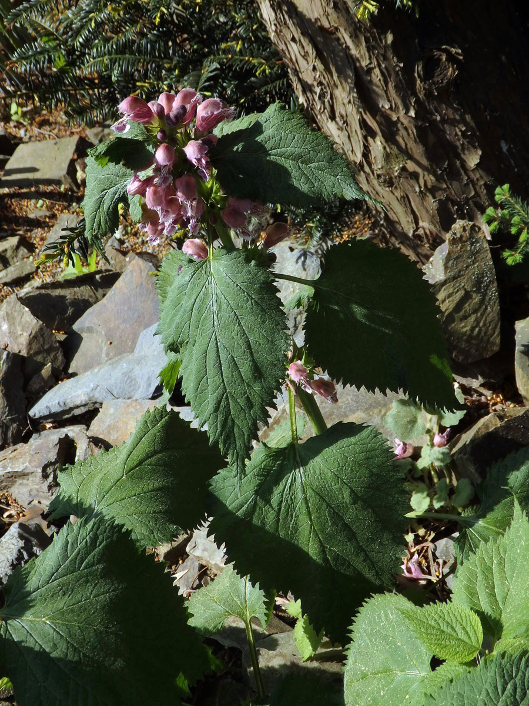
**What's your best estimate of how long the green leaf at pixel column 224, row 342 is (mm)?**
I'd say 105 millimetres.

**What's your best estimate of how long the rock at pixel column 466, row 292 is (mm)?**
I'd say 113 millimetres.

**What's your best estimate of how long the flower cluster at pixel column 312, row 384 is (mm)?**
I'd say 34 millimetres.

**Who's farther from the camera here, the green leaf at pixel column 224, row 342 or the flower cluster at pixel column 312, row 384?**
The flower cluster lies farther out.

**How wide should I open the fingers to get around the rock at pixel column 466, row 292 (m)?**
Roughly 0.050 metres.

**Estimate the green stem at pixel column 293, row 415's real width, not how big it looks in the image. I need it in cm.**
Maybe 0.4 centimetres.

